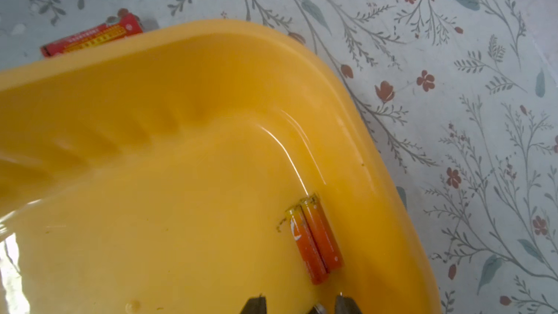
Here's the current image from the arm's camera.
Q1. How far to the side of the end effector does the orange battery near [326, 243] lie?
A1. 0.015 metres right

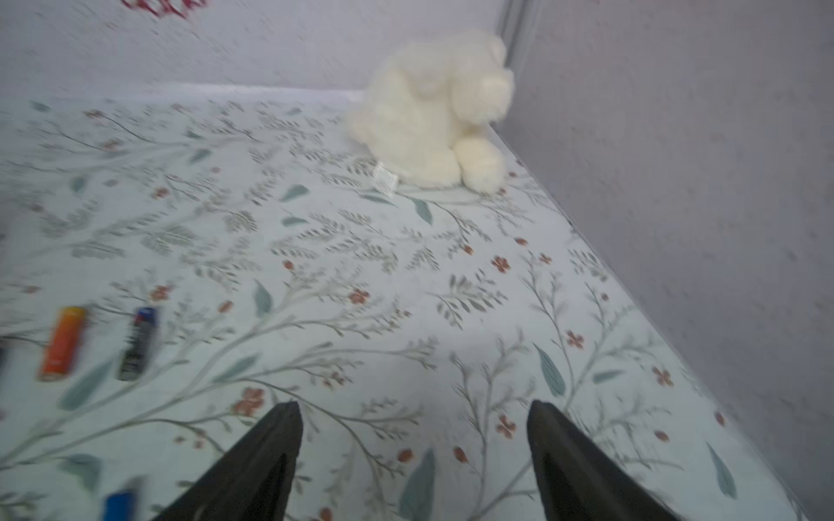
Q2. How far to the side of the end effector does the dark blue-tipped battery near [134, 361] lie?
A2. 0.165 metres left

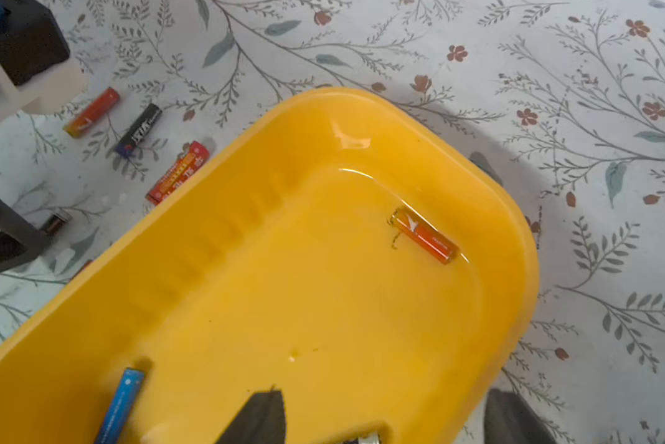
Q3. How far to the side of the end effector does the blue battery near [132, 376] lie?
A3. 0.136 metres left

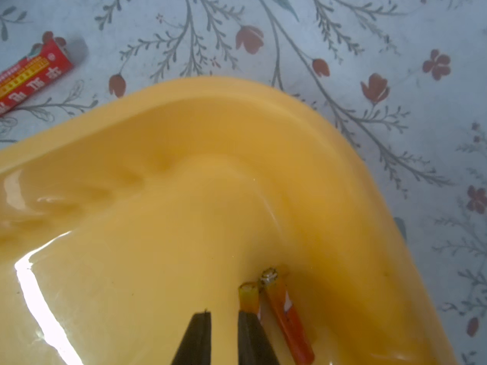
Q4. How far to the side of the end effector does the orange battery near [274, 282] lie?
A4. 0.023 metres right

